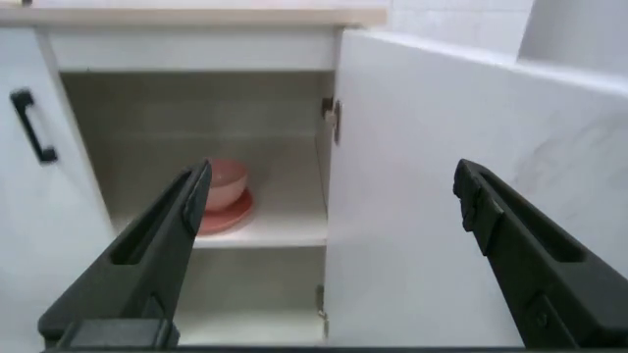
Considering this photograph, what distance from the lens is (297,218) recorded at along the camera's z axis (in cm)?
59.7

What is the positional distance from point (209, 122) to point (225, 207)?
411mm

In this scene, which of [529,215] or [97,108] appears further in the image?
[97,108]

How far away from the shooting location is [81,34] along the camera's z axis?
14.56 inches

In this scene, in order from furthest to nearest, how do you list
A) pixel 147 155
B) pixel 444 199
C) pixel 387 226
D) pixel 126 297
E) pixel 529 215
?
1. pixel 147 155
2. pixel 387 226
3. pixel 444 199
4. pixel 529 215
5. pixel 126 297

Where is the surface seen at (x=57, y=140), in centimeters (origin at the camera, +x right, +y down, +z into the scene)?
(-35.8, -5.4, 43.6)

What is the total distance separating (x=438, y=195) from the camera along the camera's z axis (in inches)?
8.43

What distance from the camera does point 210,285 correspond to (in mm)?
796

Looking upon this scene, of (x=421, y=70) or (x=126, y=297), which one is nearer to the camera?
(x=126, y=297)

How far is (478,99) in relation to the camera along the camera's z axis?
0.170 meters

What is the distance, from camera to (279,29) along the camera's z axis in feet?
1.229

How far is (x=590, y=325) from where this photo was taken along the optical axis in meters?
0.060

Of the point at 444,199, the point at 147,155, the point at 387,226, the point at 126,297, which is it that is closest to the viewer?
the point at 126,297

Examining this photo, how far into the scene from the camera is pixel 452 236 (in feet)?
0.664

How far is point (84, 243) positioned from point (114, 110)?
0.487 metres

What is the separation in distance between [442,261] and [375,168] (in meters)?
0.122

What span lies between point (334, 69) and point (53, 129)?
392 millimetres

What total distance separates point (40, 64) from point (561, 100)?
52.6cm

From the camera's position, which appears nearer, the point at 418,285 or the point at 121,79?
the point at 418,285

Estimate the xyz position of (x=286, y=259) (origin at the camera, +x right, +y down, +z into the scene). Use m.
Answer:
(-0.076, 0.217, 0.859)

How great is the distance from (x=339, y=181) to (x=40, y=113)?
41.1 cm

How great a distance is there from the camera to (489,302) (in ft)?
0.575

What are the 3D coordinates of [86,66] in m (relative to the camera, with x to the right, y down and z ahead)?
(-0.287, -0.143, 0.394)
